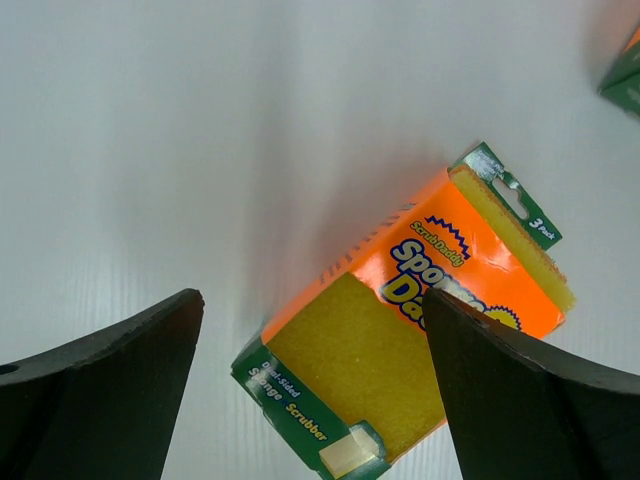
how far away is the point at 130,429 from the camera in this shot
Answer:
~9.6 cm
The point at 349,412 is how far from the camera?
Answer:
~14.9 cm
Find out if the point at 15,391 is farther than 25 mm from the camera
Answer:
Yes
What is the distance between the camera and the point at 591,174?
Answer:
~21.0 cm
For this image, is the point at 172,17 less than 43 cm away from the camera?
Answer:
Yes
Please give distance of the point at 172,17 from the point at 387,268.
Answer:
~18.6 cm
